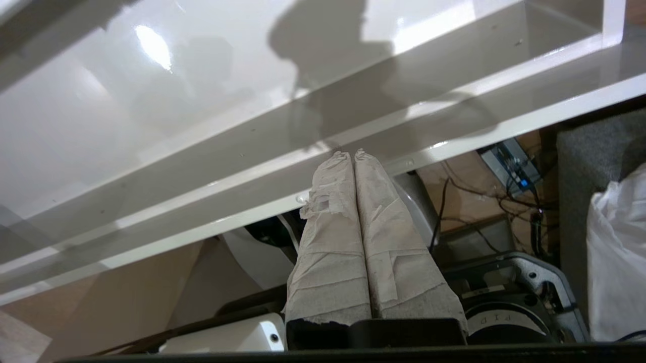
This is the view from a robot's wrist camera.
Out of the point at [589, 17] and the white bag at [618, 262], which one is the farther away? The white bag at [618, 262].
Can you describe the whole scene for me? Two gripper fingers wrapped in pale tape point up toward a shiny white surface with raised edges that slants across the view. A shadow falls on the white surface, along with a bright light reflection. Below and to the right are a wooden-looking floor, tangled dark cables, a grey padded-looking object and some white crumpled material.
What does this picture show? A gripper with two tape-wrapped fingers reaches toward a glossy white piece of furniture, with cables and other items on the floor beyond.
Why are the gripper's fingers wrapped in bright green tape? The tape on the fingers is not green; it is a pale beige or off-white.
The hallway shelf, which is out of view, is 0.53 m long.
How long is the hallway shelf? 0.53 m
